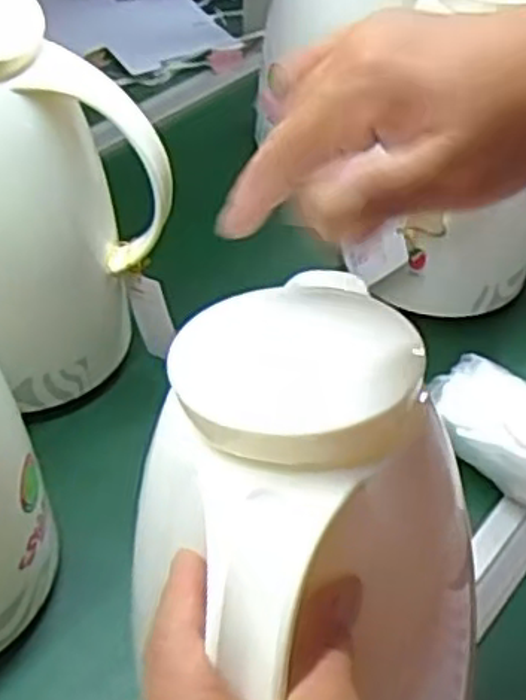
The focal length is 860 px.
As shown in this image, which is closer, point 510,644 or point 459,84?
point 459,84

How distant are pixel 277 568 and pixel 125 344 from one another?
391 millimetres

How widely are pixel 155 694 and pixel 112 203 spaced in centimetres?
41.5

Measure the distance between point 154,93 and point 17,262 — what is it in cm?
46.0

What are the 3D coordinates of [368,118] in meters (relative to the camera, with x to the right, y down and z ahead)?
(0.034, -0.074, 0.278)

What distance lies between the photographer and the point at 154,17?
3.610 ft

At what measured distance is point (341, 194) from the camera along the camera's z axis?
26.0 centimetres

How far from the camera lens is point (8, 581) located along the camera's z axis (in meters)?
0.47

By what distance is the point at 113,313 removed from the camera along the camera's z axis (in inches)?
24.64

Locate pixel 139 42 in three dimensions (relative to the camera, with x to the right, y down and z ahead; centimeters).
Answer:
(-14.8, -36.9, 106.6)

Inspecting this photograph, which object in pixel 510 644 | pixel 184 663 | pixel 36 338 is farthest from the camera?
pixel 36 338

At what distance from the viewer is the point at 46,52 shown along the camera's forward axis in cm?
50.3

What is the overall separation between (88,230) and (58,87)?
121 mm

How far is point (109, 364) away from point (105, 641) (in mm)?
204

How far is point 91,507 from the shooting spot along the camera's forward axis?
0.58 m

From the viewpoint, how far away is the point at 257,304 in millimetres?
332

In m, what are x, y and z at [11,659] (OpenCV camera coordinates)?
(-0.142, 0.175, 0.486)

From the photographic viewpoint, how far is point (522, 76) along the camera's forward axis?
272 millimetres

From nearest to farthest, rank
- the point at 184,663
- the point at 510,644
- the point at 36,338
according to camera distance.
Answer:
the point at 184,663 → the point at 510,644 → the point at 36,338

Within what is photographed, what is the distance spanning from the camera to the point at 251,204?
310 millimetres

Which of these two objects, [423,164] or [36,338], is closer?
[423,164]

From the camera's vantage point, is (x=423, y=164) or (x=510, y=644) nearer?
(x=423, y=164)

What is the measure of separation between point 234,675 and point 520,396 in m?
0.39
